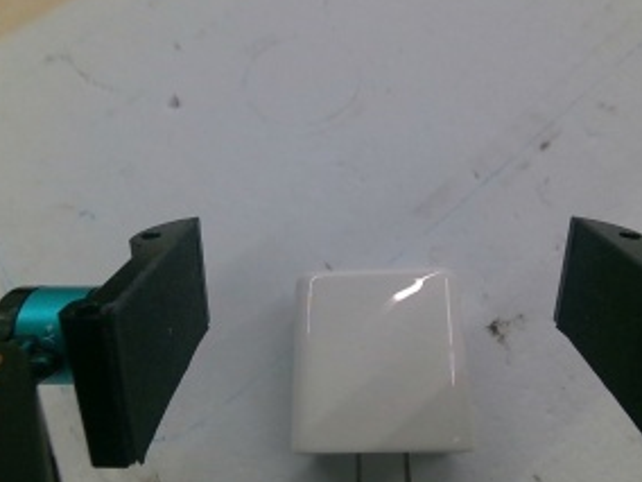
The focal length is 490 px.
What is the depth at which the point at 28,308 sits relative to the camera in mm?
82

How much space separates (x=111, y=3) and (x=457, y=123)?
0.175 m

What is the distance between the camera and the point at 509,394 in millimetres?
148

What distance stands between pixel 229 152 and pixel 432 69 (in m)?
0.091

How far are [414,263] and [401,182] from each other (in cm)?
3.3

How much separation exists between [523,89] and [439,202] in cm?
6.3

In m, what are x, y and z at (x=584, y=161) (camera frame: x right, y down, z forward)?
(0.098, -0.029, 0.178)

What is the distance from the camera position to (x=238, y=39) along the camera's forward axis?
221 mm

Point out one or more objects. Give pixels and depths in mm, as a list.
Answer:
- white charger (380, 363): 128 mm

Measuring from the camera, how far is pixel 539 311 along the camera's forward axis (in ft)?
0.515

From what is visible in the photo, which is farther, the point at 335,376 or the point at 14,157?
the point at 14,157

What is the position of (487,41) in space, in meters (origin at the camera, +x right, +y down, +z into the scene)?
(0.071, -0.085, 0.206)

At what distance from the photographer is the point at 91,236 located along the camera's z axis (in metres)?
0.185

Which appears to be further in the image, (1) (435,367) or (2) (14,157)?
(2) (14,157)

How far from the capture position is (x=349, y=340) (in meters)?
0.132

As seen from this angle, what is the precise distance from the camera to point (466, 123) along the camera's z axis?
190mm

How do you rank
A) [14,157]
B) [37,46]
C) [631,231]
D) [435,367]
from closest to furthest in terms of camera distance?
[631,231]
[435,367]
[14,157]
[37,46]

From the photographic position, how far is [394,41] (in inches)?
8.32
